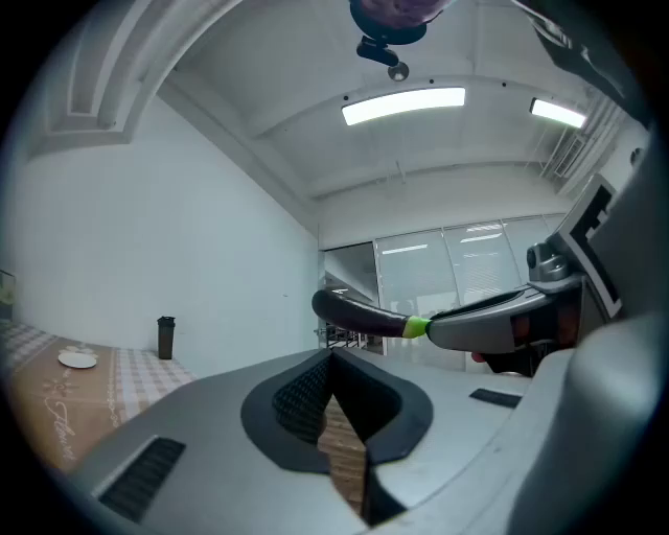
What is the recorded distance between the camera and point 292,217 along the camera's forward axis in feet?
5.75

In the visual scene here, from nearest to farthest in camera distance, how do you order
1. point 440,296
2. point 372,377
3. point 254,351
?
1. point 372,377
2. point 254,351
3. point 440,296

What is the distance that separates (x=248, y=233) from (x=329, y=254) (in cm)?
132.8

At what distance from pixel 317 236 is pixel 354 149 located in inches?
51.13

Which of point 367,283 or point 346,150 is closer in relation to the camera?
point 346,150

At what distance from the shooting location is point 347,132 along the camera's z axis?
1552mm

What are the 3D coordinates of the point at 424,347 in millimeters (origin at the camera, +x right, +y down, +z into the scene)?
(984, 884, 1482)

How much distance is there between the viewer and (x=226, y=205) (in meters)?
1.02

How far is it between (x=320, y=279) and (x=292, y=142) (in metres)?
1.86

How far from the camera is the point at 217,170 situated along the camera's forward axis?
0.94m

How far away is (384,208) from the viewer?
2018 mm

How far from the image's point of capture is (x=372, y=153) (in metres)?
1.79

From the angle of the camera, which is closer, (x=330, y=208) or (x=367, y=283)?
(x=330, y=208)

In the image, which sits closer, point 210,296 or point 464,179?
point 210,296

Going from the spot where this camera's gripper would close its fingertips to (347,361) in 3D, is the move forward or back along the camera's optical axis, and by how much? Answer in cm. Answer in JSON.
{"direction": "back", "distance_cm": 2.5}

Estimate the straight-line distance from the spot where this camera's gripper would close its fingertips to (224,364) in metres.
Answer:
1.29

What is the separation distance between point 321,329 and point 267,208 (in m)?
1.62

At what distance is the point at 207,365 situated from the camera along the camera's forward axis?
0.78 meters

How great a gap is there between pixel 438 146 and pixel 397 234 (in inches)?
52.76

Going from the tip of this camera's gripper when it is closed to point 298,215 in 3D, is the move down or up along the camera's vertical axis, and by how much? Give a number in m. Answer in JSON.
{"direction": "up", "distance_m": 0.691}

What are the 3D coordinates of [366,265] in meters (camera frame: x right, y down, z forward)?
(0.639, -0.021, 3.177)

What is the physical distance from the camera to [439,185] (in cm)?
174.4

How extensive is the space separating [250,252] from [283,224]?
0.55 meters

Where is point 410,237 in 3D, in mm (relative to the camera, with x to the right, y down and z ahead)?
(911, -356, 1788)

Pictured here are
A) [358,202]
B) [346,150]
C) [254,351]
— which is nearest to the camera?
[254,351]

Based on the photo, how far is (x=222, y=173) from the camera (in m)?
0.97

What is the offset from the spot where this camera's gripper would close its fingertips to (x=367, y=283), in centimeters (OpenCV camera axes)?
(67.5, 30.1, 316.3)
